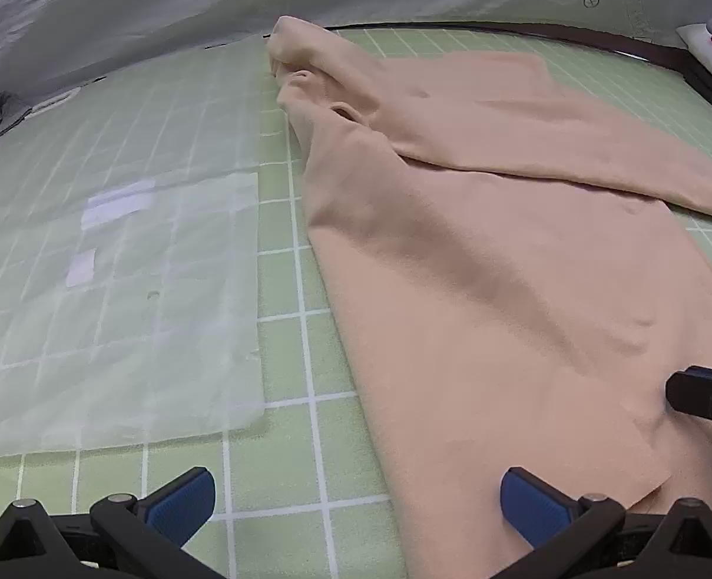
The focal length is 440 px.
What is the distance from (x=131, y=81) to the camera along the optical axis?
0.484 metres

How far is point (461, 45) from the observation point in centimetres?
50.9

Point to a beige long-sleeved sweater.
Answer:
[476, 270]

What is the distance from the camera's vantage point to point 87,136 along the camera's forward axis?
1.255ft

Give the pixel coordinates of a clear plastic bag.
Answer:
[93,293]

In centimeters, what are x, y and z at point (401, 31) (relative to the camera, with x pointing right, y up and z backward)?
(6.3, 37.2, -54.8)

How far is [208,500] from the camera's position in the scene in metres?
0.119

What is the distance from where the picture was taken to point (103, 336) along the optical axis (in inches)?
8.17

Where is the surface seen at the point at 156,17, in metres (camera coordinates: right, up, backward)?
(-0.272, 0.398, -0.489)

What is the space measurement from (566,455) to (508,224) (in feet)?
0.470

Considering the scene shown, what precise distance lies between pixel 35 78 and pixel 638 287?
2.546 ft

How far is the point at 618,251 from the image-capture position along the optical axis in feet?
0.781

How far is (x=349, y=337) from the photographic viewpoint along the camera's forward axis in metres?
0.195

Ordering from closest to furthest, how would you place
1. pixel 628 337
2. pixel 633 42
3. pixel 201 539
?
pixel 201 539
pixel 628 337
pixel 633 42

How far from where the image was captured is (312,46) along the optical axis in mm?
314

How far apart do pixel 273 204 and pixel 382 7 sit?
0.456 meters

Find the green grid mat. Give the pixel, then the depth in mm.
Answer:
[288, 364], 193 mm

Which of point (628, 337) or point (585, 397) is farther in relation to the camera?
point (628, 337)

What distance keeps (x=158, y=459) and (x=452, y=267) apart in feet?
0.525

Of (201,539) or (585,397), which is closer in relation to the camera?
(201,539)
